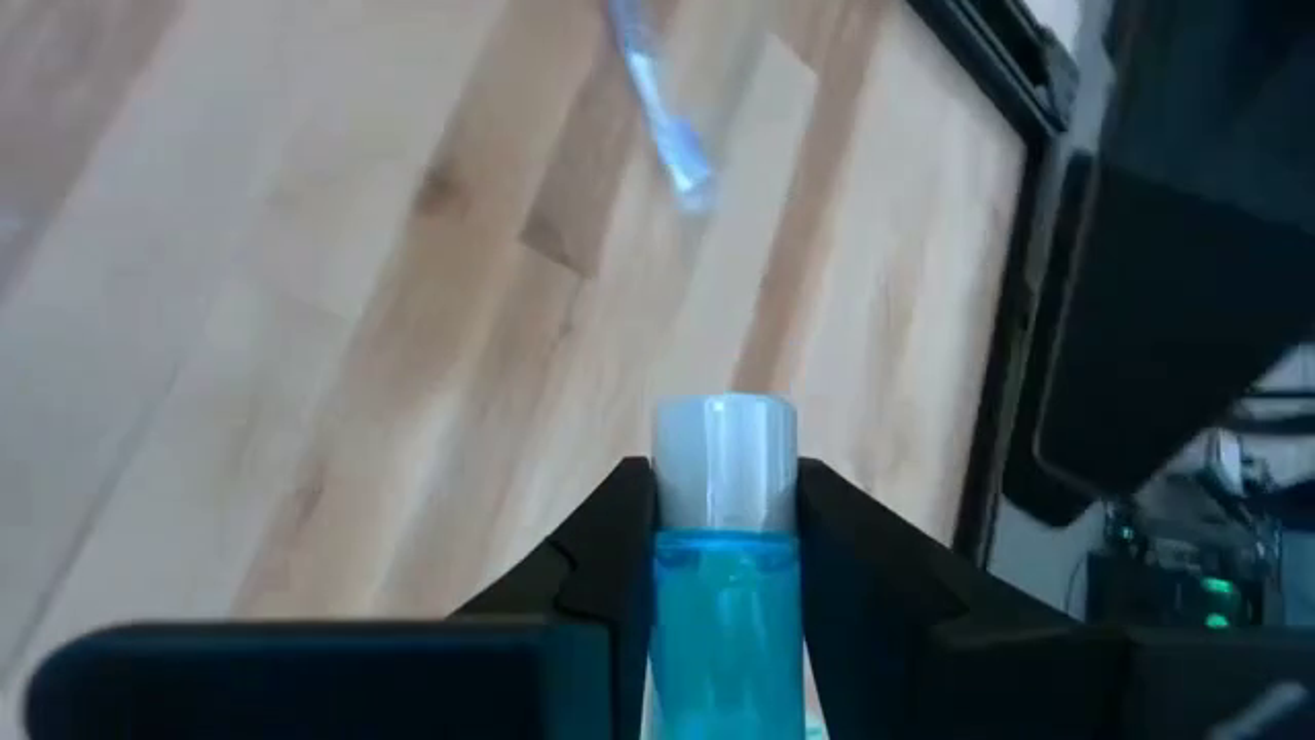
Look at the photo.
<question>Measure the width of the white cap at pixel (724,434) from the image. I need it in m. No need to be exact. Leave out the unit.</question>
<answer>0.02</answer>
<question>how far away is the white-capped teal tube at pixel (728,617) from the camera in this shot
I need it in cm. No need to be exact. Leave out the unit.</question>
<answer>9</answer>
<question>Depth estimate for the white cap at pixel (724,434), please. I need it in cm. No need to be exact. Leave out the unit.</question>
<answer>9</answer>
